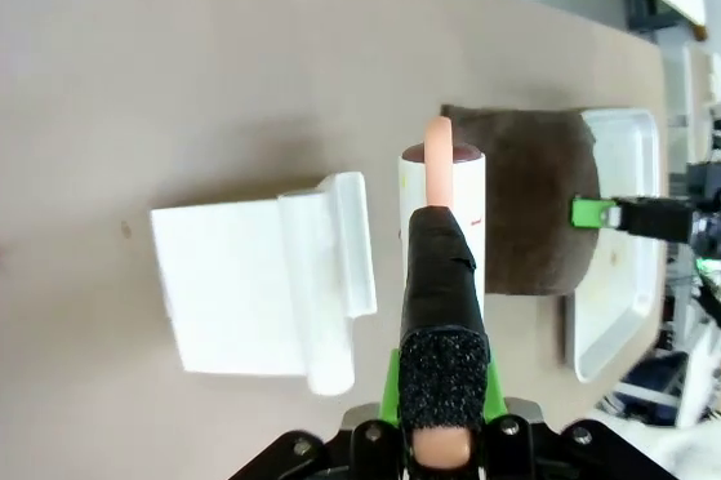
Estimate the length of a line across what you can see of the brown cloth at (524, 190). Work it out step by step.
Physical size ≈ 16.2 cm
Endpoints: (517, 112), (535, 294)
Apparent size = √((535 - 517)² + (294 - 112)²) = 183 px
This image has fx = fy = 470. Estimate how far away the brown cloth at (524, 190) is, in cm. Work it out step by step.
Distance = focal length · physical size / apparent size = 470 · 16.2 / 183 = 41.6 cm
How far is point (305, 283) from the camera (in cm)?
22.5
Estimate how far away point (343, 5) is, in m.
0.316
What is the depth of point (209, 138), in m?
0.266
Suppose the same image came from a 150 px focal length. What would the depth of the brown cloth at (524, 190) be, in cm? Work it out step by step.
Distance = focal length · physical size / apparent size = 150 · 16.2 / 183 = 13.3 cm
